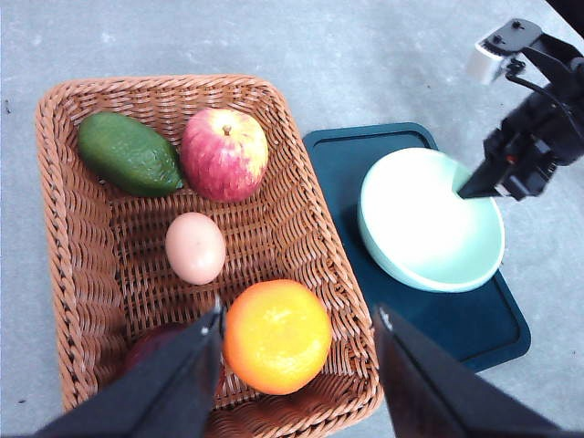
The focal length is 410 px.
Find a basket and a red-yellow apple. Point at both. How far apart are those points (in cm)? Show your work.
Basket: at (116, 287), depth: about 31.2 cm
Red-yellow apple: at (224, 150), depth: about 31.4 cm
Offset in the image plane: about 13.1 cm
Depth offset = 31.4 - 31.2 = 0.2 cm
Total distance = sqrt(offset in the image plane^2 + depth offset^2) = sqrt(13.1^2 + 0.2^2) = 13.1 cm
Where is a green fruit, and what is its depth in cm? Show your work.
Position in the image: (122, 150)
Opposite edges: (115, 184), (147, 127)
Apparent size = sqrt((147 - 115)^2 + (184 - 127)^2) = 65 px
True size: about 5.2 cm
Distance from the camera = focal length * true size / apparent size = 410 * 5.2 / 65 = 32.8 cm
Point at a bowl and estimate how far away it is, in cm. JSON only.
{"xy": [439, 241], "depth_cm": 41.3}
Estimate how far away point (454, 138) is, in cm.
50.6
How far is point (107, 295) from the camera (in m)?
0.296
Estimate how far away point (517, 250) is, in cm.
45.6
